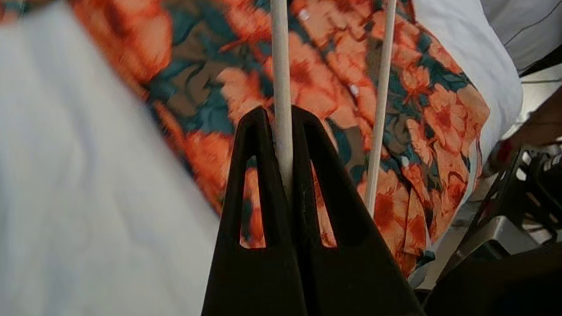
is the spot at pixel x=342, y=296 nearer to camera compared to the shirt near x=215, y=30 Yep
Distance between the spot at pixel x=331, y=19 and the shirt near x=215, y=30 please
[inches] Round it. 7 inches
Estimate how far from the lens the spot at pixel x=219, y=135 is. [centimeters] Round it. 36 centimeters
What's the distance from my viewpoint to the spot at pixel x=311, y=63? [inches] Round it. 19 inches
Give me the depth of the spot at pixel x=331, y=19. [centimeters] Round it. 51 centimeters
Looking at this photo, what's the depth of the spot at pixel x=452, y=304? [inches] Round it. 20 inches
